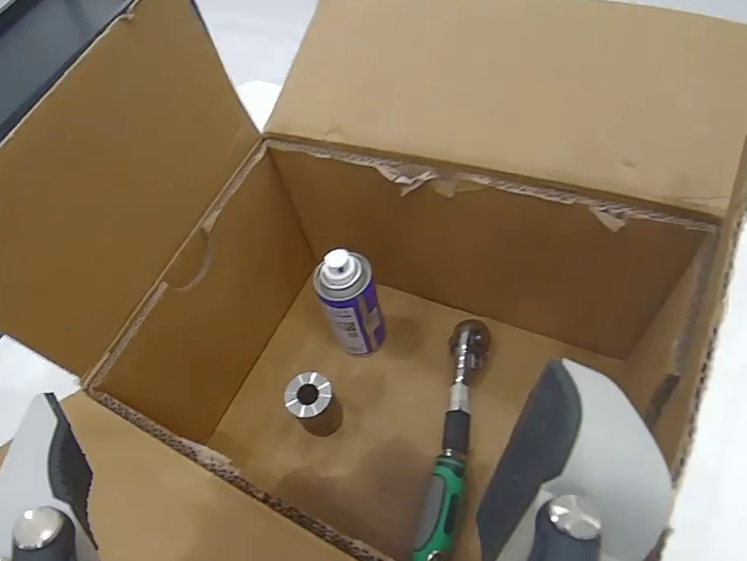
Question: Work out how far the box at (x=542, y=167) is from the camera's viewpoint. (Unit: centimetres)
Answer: 26.4cm

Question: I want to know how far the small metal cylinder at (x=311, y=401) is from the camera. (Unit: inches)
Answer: 15.1in

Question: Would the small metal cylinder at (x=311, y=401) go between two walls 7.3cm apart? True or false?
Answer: True

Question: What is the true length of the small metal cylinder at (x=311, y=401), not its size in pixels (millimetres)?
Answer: 55mm

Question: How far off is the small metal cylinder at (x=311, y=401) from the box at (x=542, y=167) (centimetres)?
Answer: 23.2cm

